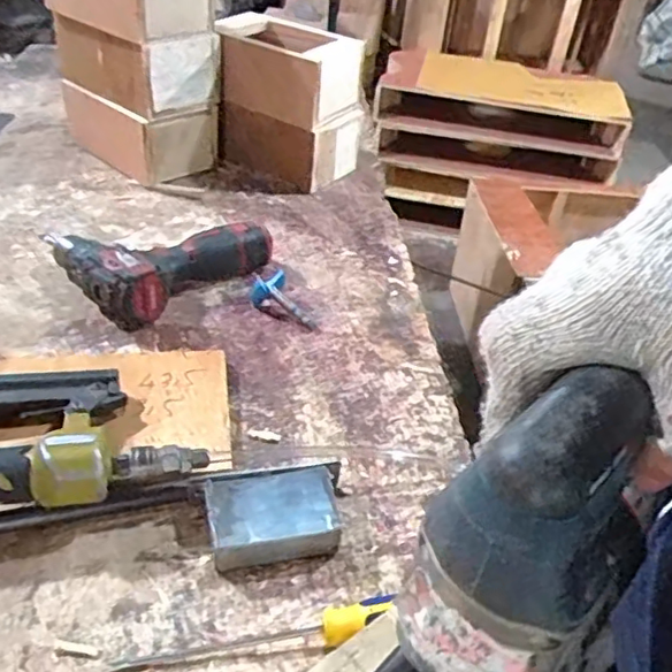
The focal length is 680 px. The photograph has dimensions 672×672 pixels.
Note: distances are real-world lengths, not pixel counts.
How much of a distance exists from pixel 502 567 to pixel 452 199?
2.08 metres

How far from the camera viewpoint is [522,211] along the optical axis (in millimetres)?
1759

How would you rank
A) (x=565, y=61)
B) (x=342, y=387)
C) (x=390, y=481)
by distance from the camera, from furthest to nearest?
(x=565, y=61) → (x=342, y=387) → (x=390, y=481)

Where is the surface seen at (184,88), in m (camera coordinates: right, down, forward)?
(-0.188, -0.309, 0.849)

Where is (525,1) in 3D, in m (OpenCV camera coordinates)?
(0.633, -1.118, 2.279)

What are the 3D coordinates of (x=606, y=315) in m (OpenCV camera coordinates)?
(0.092, -0.007, 0.231)

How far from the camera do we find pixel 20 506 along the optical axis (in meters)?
0.48

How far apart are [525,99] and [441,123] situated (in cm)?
28.4

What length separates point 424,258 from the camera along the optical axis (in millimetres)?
2165

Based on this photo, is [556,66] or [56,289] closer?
[56,289]

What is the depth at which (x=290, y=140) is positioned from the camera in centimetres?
89.0

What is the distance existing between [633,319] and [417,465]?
0.35 m

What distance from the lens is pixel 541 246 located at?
1.61 m

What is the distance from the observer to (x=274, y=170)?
93.3cm

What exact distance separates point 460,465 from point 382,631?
231 millimetres

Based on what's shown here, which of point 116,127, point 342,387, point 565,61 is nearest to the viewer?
point 342,387

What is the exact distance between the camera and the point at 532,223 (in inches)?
67.40

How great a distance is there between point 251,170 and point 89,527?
589mm

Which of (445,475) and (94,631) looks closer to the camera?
(94,631)

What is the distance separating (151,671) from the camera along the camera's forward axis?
41.2 cm

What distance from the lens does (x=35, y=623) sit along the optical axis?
431mm

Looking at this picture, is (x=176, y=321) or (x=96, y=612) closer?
(x=96, y=612)

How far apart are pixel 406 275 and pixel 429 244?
1438 millimetres
